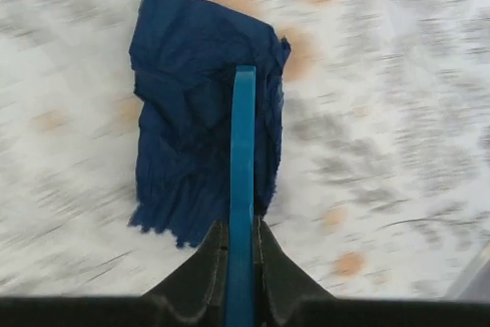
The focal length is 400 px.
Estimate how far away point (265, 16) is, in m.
0.204
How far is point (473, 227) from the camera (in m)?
0.275
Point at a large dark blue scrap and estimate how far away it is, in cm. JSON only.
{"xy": [190, 42], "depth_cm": 18.9}
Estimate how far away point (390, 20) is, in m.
0.217
